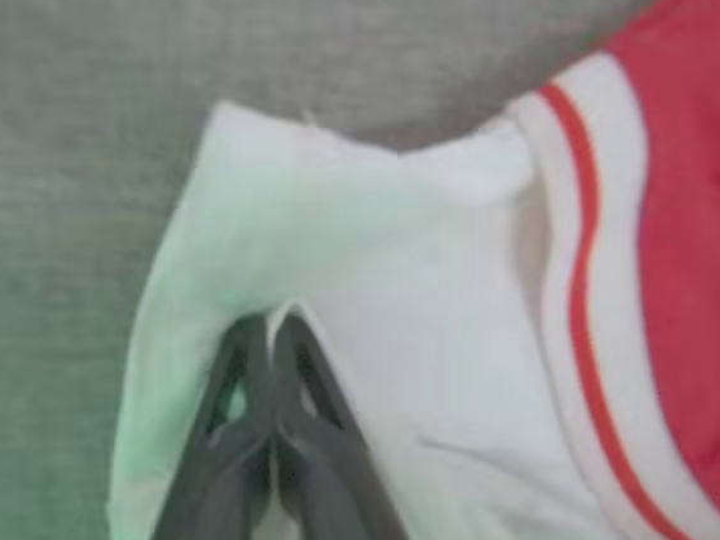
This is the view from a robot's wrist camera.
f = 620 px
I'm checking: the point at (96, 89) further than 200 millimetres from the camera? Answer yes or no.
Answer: No.
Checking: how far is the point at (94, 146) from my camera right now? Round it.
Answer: 10 centimetres.
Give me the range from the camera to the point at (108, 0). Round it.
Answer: 10 centimetres.
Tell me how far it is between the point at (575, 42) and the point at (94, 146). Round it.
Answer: 9 centimetres.
